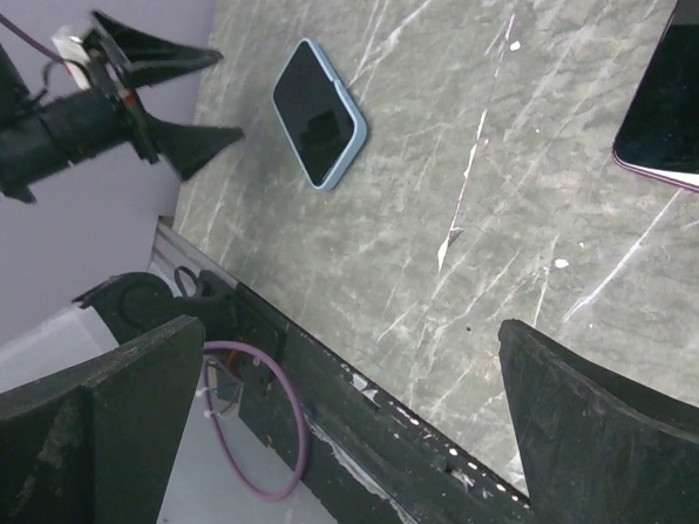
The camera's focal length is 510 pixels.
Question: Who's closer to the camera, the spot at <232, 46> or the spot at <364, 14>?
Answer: the spot at <364, 14>

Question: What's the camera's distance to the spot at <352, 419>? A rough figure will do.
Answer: 41 centimetres

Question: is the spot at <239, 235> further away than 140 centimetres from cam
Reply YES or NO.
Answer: NO

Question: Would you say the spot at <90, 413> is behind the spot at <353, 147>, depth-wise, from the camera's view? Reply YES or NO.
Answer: NO

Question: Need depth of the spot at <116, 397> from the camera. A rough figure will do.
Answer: 10 centimetres

